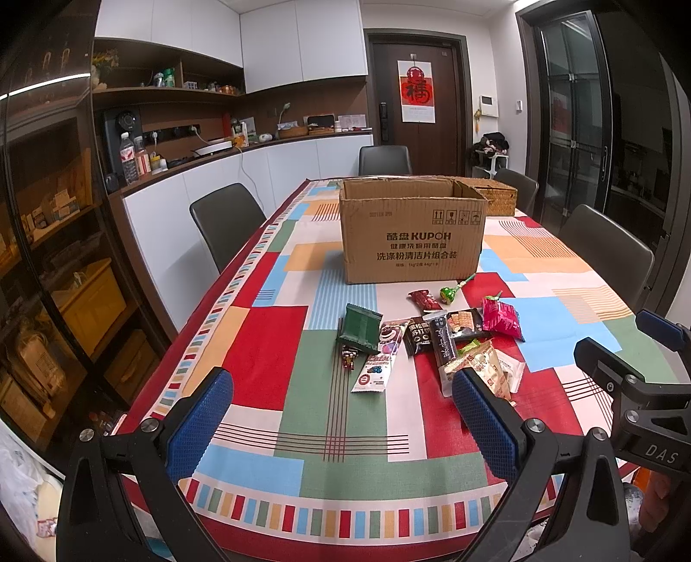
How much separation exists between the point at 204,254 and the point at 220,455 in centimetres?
118.4

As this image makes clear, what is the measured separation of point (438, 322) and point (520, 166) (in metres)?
2.210

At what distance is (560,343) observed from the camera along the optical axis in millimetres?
283

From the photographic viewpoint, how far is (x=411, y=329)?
331 millimetres

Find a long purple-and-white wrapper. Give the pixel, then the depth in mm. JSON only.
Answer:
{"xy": [380, 357], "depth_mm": 299}

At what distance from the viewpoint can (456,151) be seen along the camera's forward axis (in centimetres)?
223.4

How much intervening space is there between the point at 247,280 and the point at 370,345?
30.1 cm

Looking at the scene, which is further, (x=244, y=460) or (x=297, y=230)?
(x=297, y=230)

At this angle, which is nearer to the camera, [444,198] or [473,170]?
[444,198]

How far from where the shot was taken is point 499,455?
61 mm

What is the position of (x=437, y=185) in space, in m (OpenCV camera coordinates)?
(0.188, -0.215, 0.470)

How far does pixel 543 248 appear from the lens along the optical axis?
52.2cm

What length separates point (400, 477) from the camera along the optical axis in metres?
0.193

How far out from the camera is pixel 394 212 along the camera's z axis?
36.8cm

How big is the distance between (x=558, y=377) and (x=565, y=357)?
0.044 metres

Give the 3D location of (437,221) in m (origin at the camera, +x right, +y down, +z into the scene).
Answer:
(0.143, -0.109, 0.371)

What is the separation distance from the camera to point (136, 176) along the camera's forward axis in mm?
734

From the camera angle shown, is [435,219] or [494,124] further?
[494,124]
